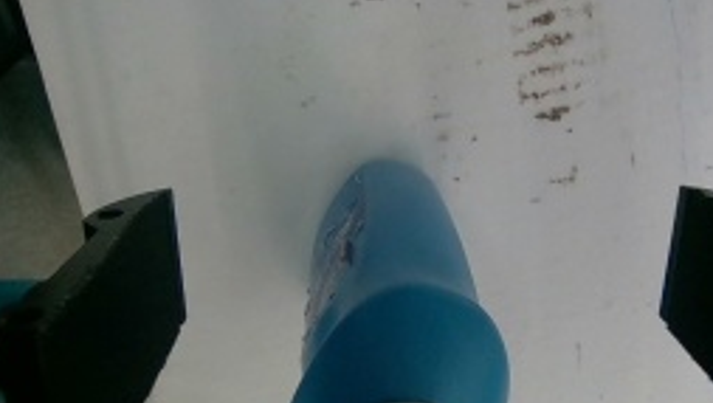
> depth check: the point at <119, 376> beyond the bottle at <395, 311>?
no
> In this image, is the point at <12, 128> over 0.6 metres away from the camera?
no
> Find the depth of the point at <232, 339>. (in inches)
13.1
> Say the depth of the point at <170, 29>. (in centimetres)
29.2
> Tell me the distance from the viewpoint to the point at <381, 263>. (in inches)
6.8
